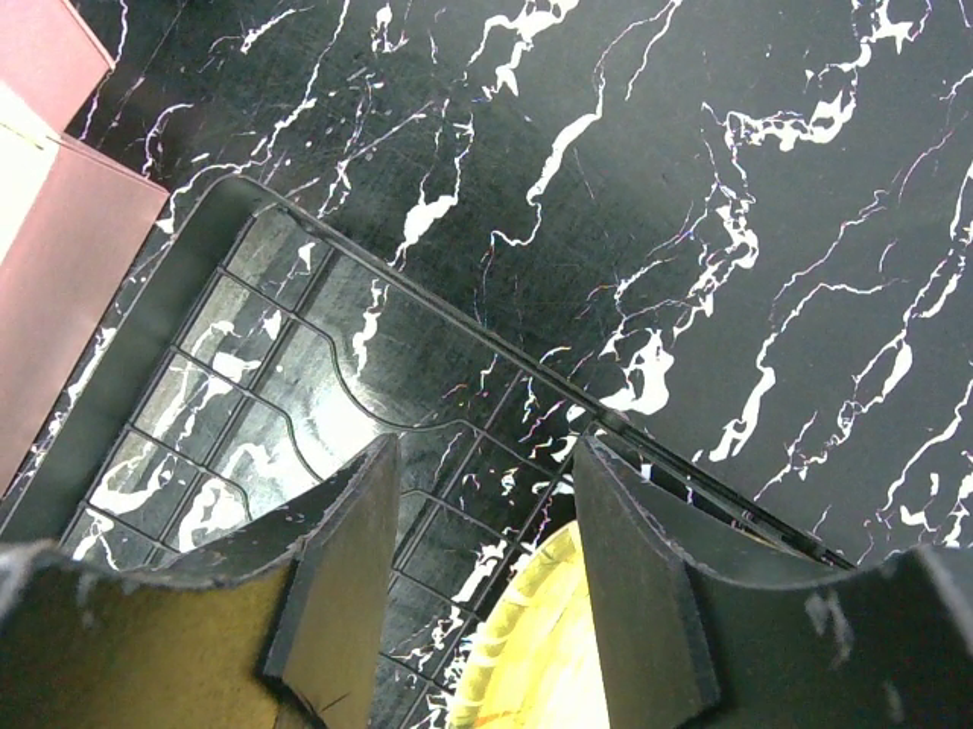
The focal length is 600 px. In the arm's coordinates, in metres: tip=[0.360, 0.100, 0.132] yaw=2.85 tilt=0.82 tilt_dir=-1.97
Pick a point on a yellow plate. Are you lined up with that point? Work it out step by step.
Yellow plate: at (532, 675)
Where the gripper would land if it went straight down: (456, 398)
Error right in the picture ≈ 0.029 m
Error up in the picture ≈ -0.113 m
Picture right, in the arm's axes = (cos(yaw), sin(yaw)) = (cos(2.85), sin(2.85)) = (-0.958, 0.287)
Picture up, in the arm's axes = (-sin(yaw), cos(yaw)) = (-0.287, -0.958)
Move = error right × picture right + error up × picture up = 0.029 × (-0.958, 0.287) + (-0.113) × (-0.287, -0.958) = (0.005, 0.117) m
Goal = tip + move = (0.360, 0.100) + (0.005, 0.117) = (0.365, 0.217) m
Distance to move = √(0.005² + 0.117²) = 0.117 m
Lined up (within 0.02 m)? 0.117 ≥ 0.02, so no
